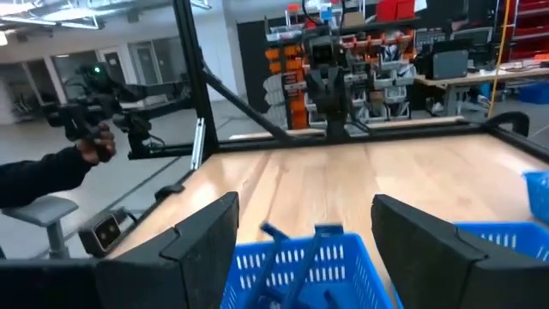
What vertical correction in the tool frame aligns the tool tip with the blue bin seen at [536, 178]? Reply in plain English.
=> The TCP, moving up or down in the gripper's own frame to center on the blue bin seen at [536, 178], needs to go 97 mm down.
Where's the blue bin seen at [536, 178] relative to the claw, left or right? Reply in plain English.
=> With respect to the fingers, the blue bin seen at [536, 178] is located on the right.
